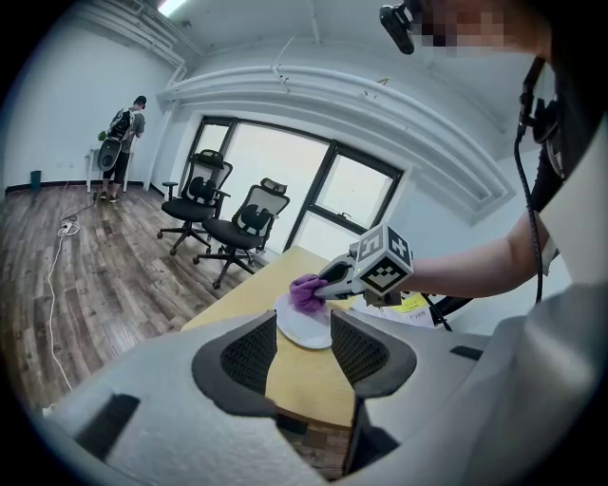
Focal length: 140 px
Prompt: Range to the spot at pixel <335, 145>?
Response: 157.7 centimetres

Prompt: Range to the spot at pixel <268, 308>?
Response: 28.4 centimetres

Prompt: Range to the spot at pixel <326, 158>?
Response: 163.7 centimetres

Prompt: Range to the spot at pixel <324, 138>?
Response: 159.7 centimetres

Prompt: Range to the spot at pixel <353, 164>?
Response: 162.4 centimetres

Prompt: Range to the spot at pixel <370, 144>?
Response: 129.3 centimetres

